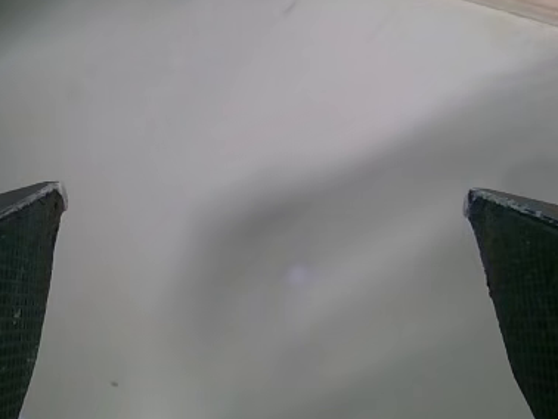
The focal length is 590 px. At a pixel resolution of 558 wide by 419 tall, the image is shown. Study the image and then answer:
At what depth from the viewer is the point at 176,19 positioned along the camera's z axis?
214 millimetres

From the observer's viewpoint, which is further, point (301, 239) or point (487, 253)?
point (301, 239)

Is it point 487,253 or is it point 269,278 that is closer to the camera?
point 487,253

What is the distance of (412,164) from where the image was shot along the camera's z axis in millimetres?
163

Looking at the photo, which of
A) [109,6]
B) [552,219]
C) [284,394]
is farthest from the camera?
[109,6]

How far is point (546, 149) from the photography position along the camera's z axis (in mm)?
154

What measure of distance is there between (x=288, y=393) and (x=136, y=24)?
0.150m

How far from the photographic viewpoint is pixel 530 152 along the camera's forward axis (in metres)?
0.155

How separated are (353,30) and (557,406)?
0.456 ft

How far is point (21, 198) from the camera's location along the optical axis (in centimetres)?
8.3

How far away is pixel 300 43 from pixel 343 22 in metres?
0.016

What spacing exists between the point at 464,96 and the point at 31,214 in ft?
0.415

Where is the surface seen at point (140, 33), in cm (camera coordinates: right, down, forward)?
(-5.3, -6.7, 21.5)

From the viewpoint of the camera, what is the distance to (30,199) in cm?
8.5

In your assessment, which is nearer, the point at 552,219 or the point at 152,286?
the point at 552,219

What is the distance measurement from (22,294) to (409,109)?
0.125 m

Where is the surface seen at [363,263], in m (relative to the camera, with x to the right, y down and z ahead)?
(0.021, 0.013, 0.152)

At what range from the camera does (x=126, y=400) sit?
0.150 metres

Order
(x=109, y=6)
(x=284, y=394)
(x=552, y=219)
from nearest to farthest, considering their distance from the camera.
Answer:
(x=552, y=219) → (x=284, y=394) → (x=109, y=6)

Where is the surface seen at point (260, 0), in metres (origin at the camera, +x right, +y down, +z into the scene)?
(-0.007, -0.076, 0.208)

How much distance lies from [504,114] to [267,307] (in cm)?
8.2

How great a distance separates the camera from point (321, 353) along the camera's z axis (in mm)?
143

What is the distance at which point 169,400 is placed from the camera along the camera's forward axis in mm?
148
